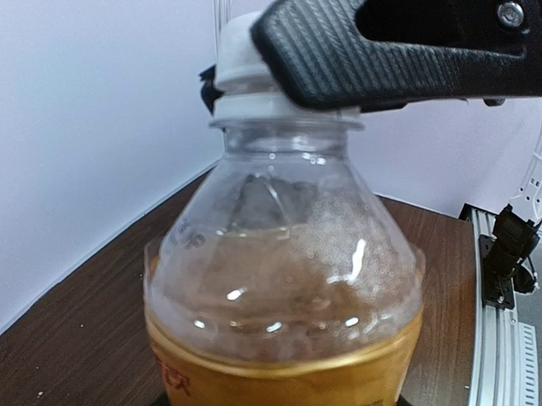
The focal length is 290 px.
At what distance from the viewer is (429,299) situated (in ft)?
1.374

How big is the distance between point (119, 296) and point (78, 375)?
6.23 inches

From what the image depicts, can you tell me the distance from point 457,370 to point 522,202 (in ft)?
0.911

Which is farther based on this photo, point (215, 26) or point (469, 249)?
point (215, 26)

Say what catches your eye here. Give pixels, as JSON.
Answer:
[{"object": "amber bottle", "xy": [284, 296]}, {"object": "white cap", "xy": [235, 66]}]

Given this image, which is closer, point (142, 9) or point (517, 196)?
point (517, 196)

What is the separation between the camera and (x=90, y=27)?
1.244ft

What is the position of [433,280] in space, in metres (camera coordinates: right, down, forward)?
(0.279, 0.123, 0.453)

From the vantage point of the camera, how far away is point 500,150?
52.5cm

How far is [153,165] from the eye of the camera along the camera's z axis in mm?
636

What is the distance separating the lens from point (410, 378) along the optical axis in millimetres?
312

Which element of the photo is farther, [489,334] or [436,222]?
[436,222]

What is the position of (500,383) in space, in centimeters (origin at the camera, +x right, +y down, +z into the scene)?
(32.4, 24.9, 27.4)

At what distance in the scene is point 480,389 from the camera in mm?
276

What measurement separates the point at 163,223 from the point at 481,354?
0.651m

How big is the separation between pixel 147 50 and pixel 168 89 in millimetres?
113

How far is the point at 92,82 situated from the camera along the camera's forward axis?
1.410 ft

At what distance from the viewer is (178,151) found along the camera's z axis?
2.288 ft
